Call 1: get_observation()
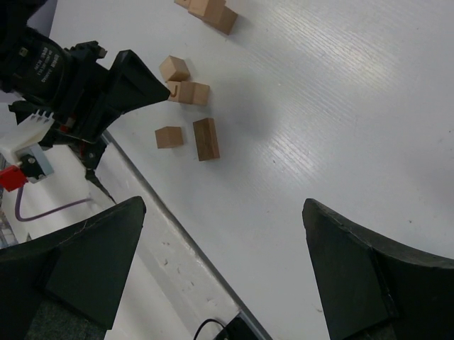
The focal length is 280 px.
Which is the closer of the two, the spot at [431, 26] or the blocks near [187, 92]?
The spot at [431, 26]

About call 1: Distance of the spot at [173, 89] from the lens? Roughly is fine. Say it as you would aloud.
Forty-one centimetres

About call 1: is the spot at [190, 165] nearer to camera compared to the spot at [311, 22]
No

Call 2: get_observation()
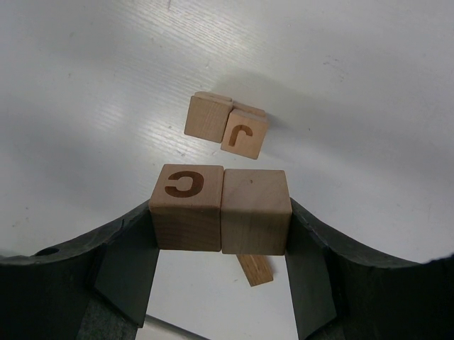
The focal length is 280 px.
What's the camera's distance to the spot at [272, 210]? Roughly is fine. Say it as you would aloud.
Twelve centimetres

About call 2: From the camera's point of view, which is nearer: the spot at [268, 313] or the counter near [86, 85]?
The counter near [86, 85]

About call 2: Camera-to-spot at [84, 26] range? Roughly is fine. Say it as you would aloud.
Twenty-eight centimetres

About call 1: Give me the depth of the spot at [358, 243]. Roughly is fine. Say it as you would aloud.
Eight centimetres

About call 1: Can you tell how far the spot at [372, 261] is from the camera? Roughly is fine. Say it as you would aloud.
Seven centimetres

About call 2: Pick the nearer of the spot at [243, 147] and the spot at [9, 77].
The spot at [243, 147]

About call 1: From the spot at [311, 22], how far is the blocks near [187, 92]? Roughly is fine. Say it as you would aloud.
Eighteen centimetres

